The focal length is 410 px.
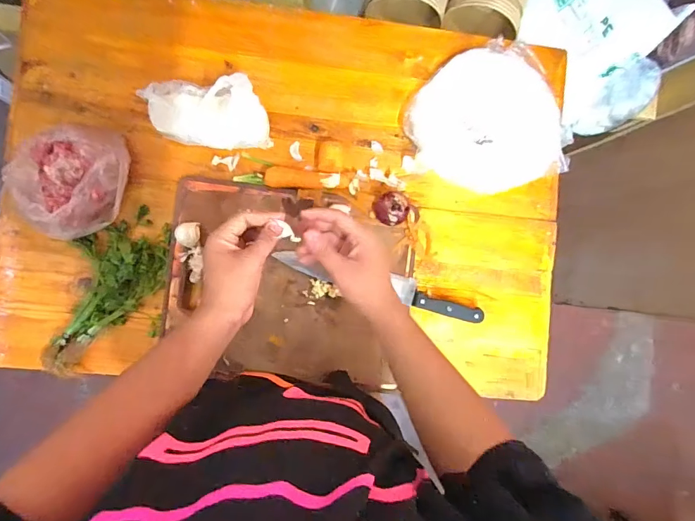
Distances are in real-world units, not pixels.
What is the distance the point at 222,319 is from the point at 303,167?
0.317 meters

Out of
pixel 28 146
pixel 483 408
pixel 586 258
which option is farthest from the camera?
pixel 586 258

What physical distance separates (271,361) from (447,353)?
283 millimetres

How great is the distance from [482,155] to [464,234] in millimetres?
129

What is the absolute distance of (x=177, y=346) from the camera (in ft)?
1.247

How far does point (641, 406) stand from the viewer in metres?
1.423

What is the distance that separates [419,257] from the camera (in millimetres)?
675

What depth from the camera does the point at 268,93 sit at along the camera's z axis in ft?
2.216

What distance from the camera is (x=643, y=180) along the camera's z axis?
122.4 centimetres

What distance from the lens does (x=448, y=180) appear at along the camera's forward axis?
66.5cm

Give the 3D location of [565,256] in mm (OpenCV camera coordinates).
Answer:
(769, -13, 1484)

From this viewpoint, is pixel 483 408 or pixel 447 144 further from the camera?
pixel 447 144

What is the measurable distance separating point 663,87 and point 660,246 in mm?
470

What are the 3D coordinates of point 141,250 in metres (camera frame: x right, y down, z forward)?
(-0.310, -0.014, 0.610)

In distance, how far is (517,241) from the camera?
27.41 inches

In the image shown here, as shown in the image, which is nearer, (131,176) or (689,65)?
(131,176)

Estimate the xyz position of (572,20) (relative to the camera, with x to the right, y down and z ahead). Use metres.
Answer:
(0.450, -0.481, 0.839)

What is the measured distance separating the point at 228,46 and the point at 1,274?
487mm

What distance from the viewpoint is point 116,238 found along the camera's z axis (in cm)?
60.4

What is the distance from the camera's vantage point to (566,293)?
1512mm

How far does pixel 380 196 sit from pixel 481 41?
310 mm

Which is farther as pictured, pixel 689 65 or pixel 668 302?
pixel 668 302

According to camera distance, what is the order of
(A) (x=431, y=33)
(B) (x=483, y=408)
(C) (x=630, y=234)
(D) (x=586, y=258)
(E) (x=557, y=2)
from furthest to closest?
1. (D) (x=586, y=258)
2. (C) (x=630, y=234)
3. (E) (x=557, y=2)
4. (A) (x=431, y=33)
5. (B) (x=483, y=408)
